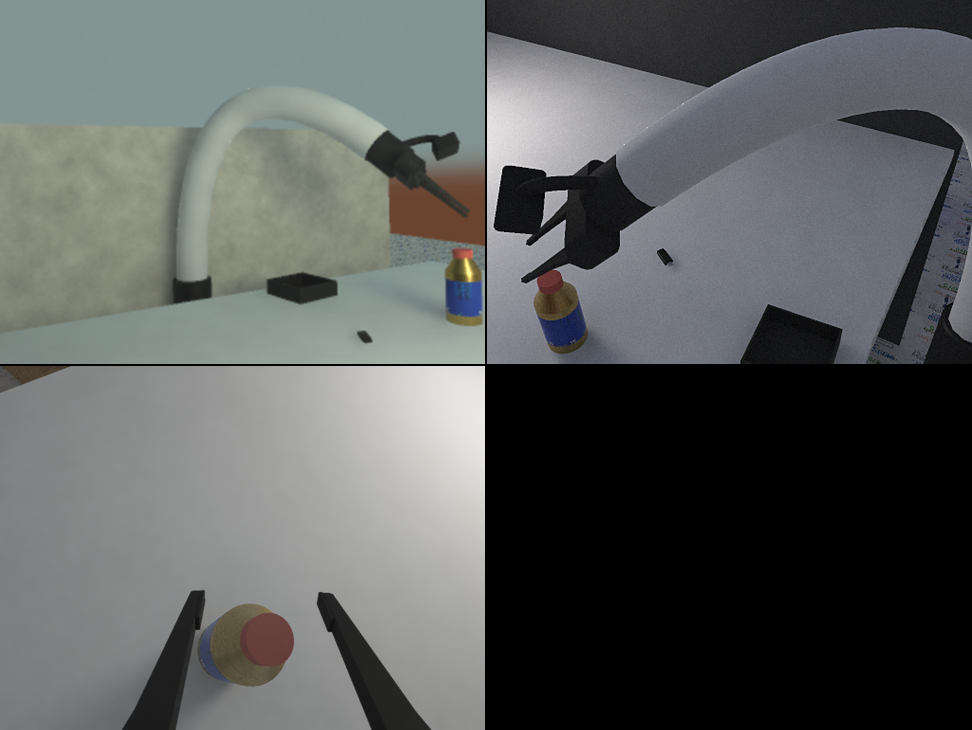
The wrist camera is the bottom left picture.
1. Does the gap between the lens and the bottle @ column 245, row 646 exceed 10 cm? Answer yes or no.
yes
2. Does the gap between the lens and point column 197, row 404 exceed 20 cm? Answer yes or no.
yes
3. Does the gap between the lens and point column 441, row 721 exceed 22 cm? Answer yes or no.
yes
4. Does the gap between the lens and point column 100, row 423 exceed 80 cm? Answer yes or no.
no
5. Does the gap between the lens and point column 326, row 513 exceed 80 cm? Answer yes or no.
no
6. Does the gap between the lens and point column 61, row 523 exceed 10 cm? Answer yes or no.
yes
